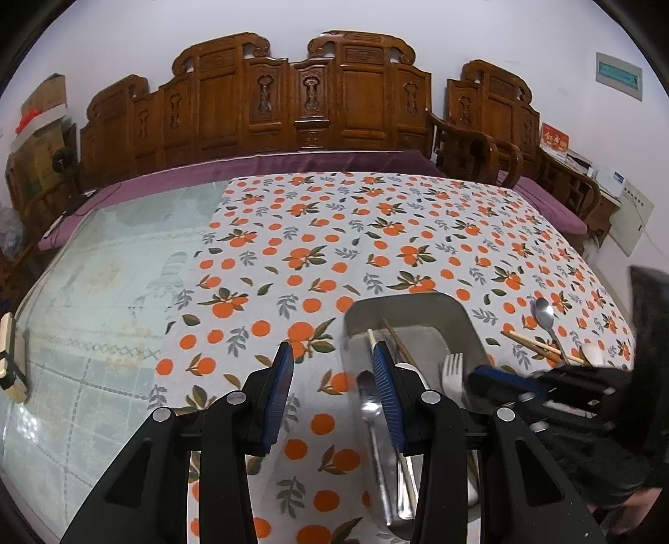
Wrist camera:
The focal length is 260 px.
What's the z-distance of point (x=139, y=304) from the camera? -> 29.2cm.
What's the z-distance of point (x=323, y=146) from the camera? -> 109.3cm.
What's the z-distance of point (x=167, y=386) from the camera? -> 21.2cm.
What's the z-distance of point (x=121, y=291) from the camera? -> 30.8cm.
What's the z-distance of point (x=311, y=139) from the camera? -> 107.3cm.
